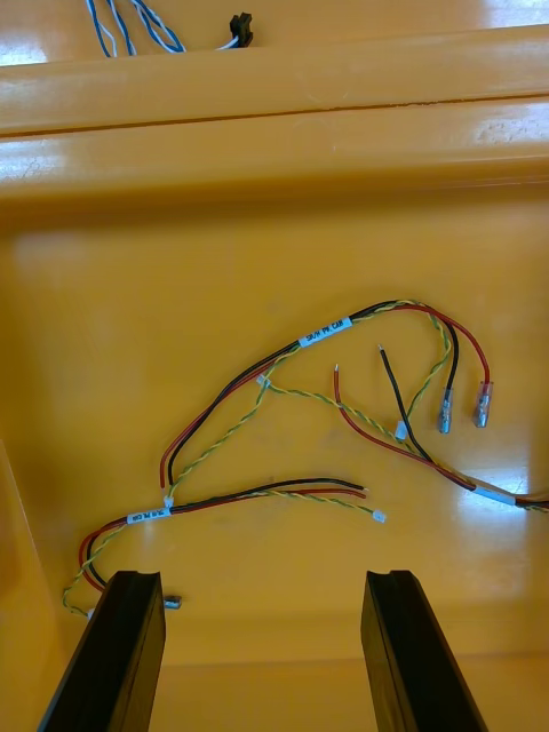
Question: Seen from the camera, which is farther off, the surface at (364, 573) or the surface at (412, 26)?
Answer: the surface at (364, 573)

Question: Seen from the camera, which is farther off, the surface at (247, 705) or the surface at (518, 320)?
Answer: the surface at (247, 705)

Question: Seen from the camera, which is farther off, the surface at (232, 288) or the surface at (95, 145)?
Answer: the surface at (232, 288)

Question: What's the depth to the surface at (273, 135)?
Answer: 11.7 cm

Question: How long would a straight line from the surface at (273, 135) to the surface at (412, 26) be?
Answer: 9.3 cm

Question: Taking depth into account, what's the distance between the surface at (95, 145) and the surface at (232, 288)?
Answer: 8.6 cm

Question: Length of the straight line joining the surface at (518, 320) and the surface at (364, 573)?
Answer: 15.6 cm

